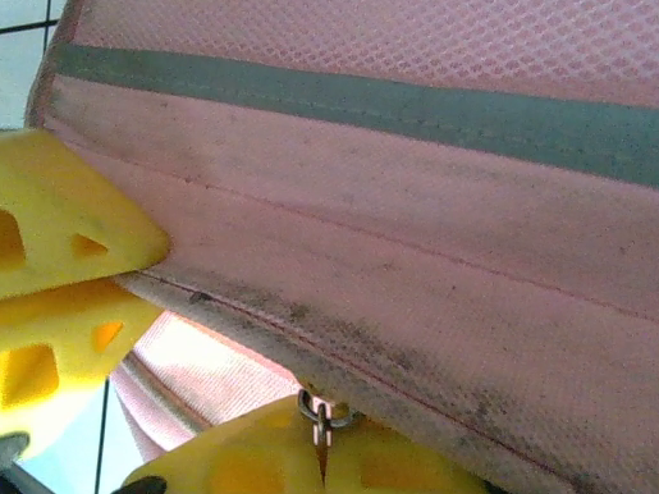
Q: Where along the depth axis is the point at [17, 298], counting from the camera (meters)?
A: The point at [17, 298] sits about 0.085 m away.
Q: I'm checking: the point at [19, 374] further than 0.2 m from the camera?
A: no
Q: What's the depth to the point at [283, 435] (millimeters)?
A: About 75 mm from the camera.
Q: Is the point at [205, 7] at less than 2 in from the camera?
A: no
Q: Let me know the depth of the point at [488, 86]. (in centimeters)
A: About 7.8 cm from the camera.
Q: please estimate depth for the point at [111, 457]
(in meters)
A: 0.284 m or so.
